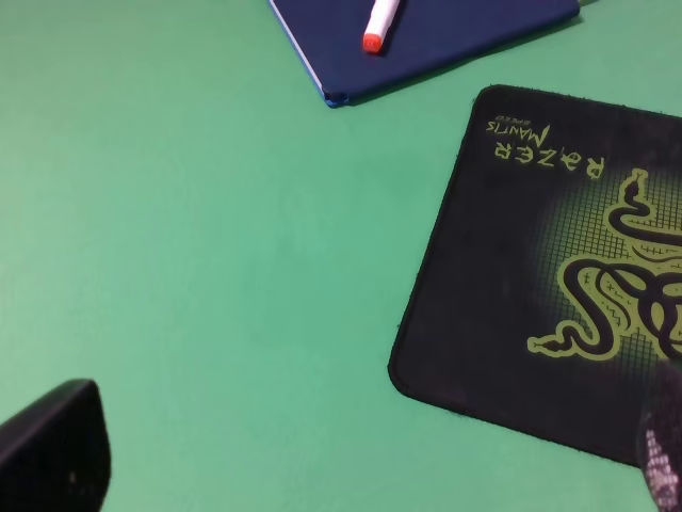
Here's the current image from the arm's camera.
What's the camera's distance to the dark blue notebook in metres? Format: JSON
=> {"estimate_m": 0.504}
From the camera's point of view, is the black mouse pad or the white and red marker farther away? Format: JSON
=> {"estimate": "white and red marker"}
